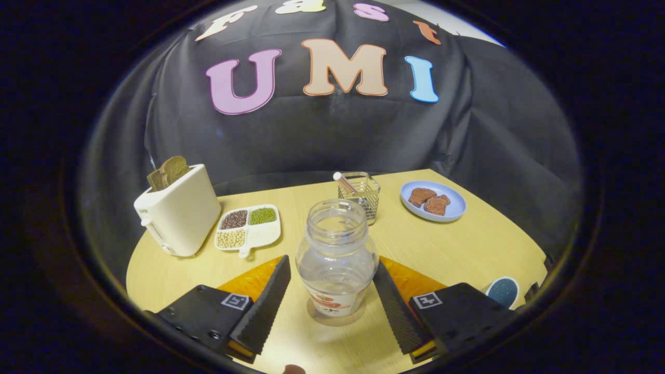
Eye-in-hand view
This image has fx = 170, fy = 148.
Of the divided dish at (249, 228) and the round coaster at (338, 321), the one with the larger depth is the divided dish.
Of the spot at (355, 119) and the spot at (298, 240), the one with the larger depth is the spot at (355, 119).
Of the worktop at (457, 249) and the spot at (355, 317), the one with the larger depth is the worktop at (457, 249).
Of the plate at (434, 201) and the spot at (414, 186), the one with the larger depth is the spot at (414, 186).
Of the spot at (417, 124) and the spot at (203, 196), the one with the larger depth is the spot at (417, 124).
